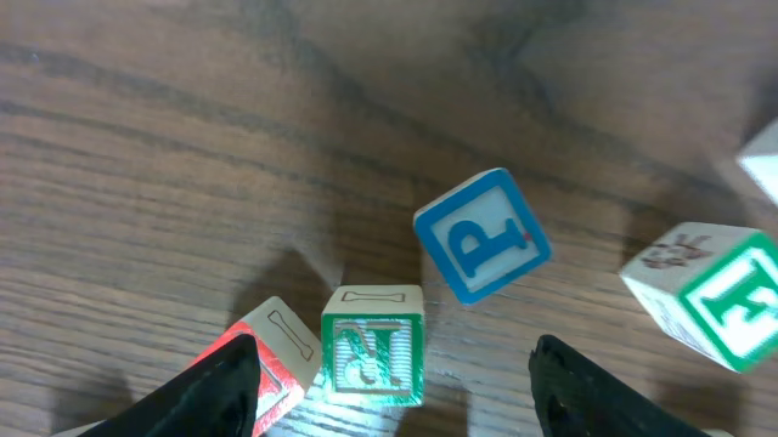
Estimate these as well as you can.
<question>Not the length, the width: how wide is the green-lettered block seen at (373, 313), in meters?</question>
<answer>That'd be about 0.029 m.</answer>
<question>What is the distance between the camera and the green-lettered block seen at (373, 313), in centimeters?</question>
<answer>Roughly 11.4 cm from the viewpoint.</answer>
